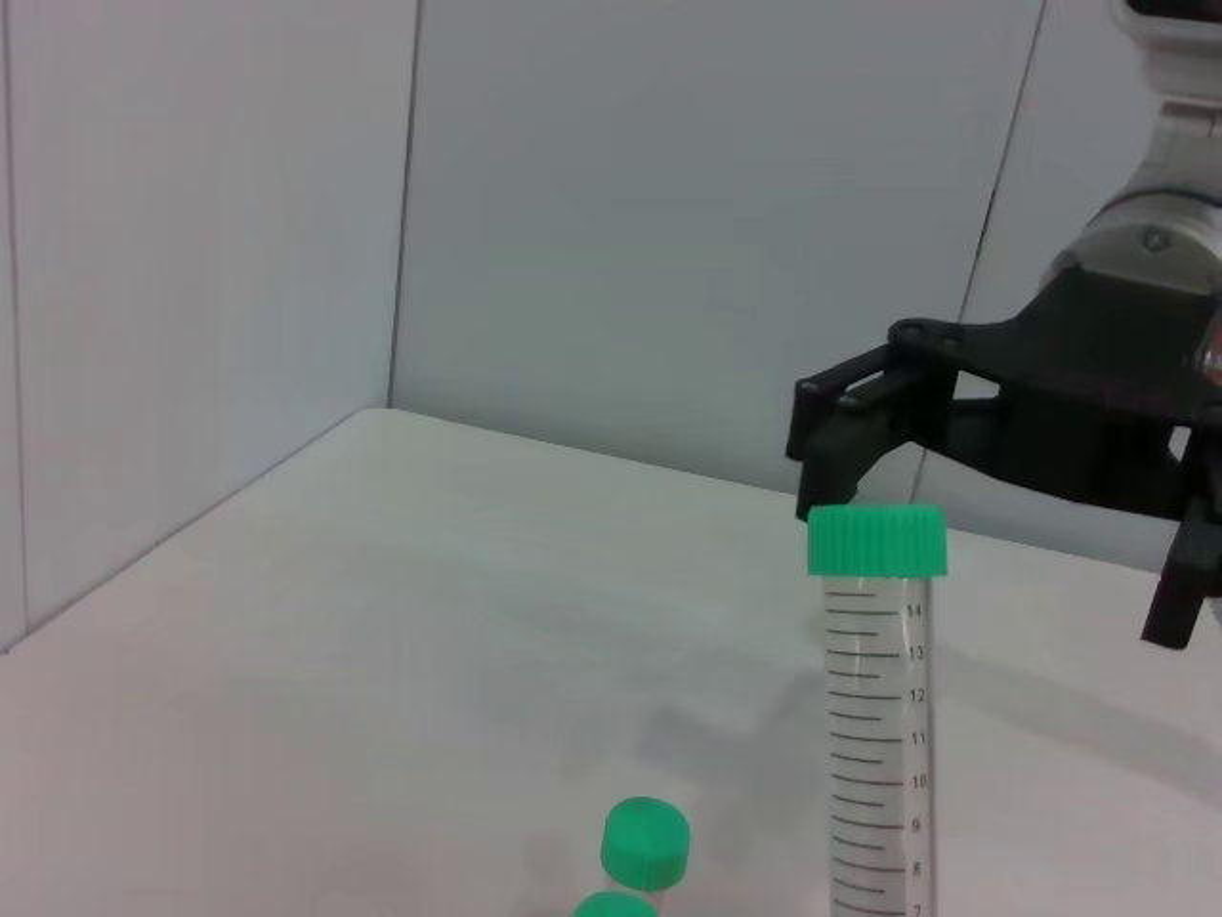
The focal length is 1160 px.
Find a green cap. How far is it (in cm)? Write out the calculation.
Pixel: (646, 835)
Edge pixels: (602, 844), (688, 844)
Apparent size = 688 - 602 = 86 px
Actual size: about 2.0 cm
Distance = focal length * actual size / apparent size = 1160 * 2.0 / 86 = 27.0 cm
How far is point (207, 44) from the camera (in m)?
0.559
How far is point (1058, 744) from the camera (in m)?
0.567
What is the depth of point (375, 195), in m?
0.786
